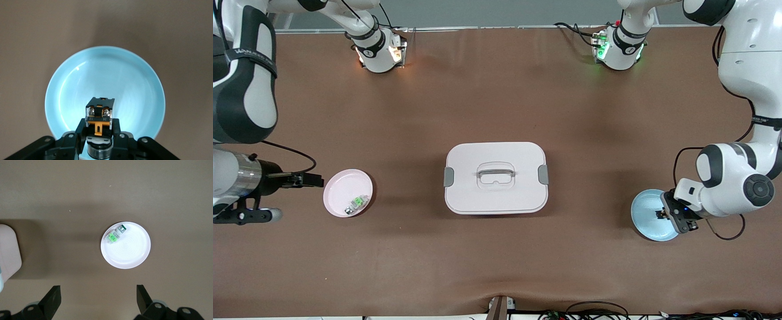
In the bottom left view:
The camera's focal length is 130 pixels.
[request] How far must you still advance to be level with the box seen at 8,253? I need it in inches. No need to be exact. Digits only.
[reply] 11
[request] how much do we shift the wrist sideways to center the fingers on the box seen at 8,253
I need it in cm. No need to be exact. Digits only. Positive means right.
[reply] -32
